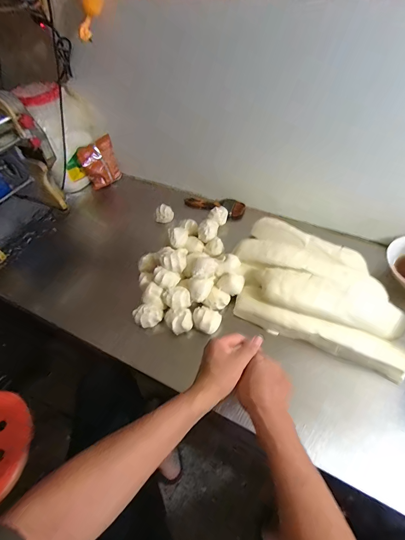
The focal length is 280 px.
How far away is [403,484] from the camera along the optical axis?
1.683 feet

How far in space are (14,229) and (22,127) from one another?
369 mm

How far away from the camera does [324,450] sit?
580mm

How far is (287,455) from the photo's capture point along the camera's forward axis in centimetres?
35.5

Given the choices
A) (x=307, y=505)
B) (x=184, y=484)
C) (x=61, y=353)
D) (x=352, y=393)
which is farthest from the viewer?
(x=61, y=353)

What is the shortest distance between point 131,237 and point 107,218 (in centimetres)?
13.2

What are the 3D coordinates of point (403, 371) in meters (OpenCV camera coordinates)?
(0.398, 0.202, 0.564)

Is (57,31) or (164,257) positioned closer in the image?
(164,257)

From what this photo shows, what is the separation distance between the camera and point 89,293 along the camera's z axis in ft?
3.911

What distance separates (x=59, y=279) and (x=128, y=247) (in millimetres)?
310

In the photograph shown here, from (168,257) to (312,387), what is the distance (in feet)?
1.454

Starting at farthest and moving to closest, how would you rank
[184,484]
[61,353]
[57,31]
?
[61,353]
[184,484]
[57,31]

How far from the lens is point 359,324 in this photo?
589 millimetres

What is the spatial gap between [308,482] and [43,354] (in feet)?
3.287

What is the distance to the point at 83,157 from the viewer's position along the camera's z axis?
966 millimetres

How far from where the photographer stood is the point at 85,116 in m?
0.939

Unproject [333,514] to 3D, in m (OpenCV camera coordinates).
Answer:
(0.140, 0.260, 0.302)

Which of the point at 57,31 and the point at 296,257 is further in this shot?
the point at 57,31

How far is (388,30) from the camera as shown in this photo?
67.1 centimetres

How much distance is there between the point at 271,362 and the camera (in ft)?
1.540

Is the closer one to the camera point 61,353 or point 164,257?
point 164,257

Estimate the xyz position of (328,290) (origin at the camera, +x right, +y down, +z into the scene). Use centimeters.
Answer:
(27.3, 4.3, 61.4)

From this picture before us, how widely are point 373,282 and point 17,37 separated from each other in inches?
45.19
